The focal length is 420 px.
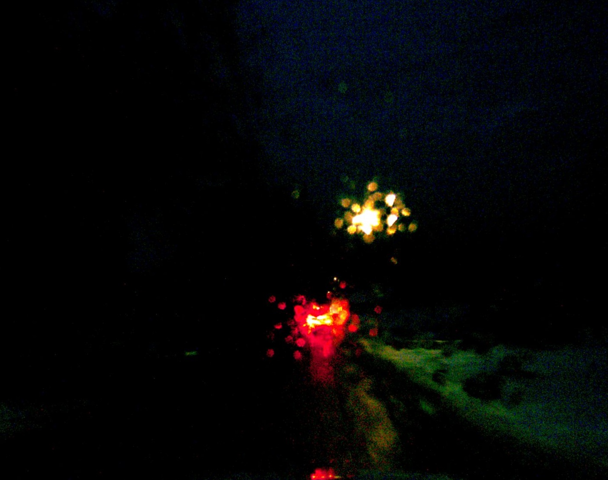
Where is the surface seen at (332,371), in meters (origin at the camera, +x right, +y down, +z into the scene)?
(0.74, 3.41, 10.64)

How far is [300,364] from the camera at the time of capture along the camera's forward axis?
39.3 feet

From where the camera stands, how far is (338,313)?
71269mm

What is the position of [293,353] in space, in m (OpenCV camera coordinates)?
(-0.43, 4.20, 15.32)

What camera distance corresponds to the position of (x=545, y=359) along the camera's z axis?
34.6 ft

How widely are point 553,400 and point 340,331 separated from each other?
6625cm

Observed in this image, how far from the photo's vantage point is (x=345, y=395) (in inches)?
291

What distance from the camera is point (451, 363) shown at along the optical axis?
1086 centimetres

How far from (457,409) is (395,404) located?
46.3 inches

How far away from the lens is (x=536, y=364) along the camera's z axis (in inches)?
372

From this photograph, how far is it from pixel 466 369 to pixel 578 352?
4.52 metres

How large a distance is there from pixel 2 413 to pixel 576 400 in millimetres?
8829

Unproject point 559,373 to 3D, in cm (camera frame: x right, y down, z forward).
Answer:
(543, 276, 837)

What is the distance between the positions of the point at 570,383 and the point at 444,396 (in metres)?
2.50

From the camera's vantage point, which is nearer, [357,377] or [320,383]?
[320,383]

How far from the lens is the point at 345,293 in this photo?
235 feet

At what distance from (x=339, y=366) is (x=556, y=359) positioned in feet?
19.0

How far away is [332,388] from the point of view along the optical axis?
8.02 metres

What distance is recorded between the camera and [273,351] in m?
16.9
